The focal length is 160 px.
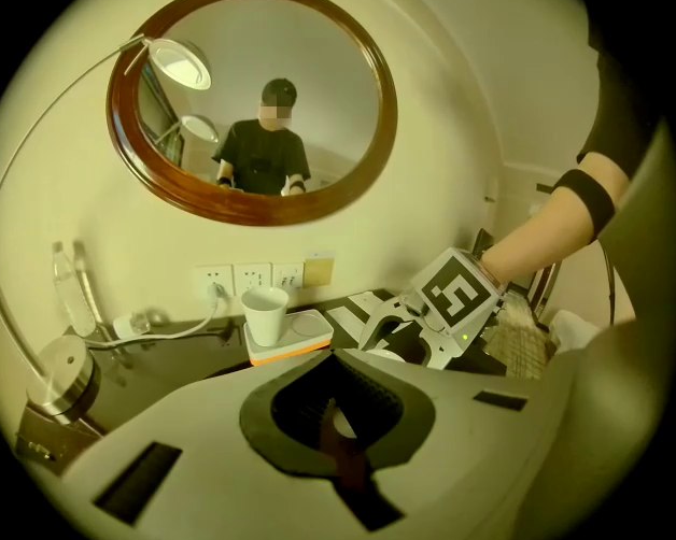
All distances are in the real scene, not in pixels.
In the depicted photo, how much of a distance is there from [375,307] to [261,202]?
1.552ft

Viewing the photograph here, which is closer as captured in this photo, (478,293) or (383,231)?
(478,293)

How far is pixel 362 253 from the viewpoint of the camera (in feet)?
1.904

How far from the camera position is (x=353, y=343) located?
1.249 feet

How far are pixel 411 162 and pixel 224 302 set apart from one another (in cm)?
82.5

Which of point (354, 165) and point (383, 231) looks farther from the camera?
point (383, 231)

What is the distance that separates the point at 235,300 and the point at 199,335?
0.401 feet

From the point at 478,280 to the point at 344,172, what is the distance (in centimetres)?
42.8

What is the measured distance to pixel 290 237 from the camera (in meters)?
0.408

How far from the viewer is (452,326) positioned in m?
0.134

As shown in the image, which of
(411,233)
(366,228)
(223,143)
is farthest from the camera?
(411,233)

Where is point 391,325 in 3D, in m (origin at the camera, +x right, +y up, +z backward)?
(0.079, -0.082, -0.229)

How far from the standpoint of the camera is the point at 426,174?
65.5 centimetres

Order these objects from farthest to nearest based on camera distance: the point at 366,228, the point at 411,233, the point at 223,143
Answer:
1. the point at 411,233
2. the point at 366,228
3. the point at 223,143

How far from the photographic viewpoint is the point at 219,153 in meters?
0.238

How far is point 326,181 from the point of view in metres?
0.396

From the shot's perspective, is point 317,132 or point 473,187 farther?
point 473,187

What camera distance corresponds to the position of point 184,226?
256 mm

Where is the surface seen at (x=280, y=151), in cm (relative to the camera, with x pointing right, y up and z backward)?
(-12.9, 27.1, -30.6)

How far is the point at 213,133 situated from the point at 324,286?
1.648ft

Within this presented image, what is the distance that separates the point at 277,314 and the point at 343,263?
33.5cm

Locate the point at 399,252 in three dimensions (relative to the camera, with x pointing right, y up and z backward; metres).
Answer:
(0.284, 0.081, -0.719)

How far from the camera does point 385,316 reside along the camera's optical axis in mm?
221
